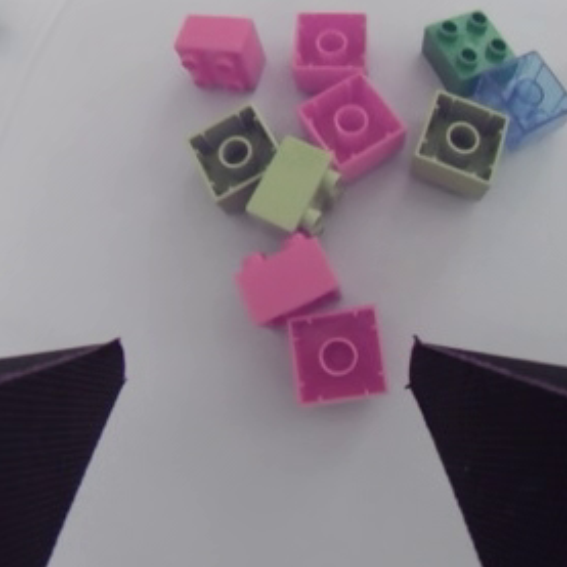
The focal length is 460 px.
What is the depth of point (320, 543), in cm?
15.5
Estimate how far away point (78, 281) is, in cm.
20.2
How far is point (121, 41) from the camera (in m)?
0.233
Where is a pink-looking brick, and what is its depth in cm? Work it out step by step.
Position in the image: (332, 338)
Opposite edges: (330, 313), (343, 400)
Span in the image = √((343 - 330)² + (400 - 313)²) = 88 px
Physical span ≈ 3.1 cm
Distance = focal length · physical span / span in the image = 460 · 3.1 / 88 = 16.2 cm
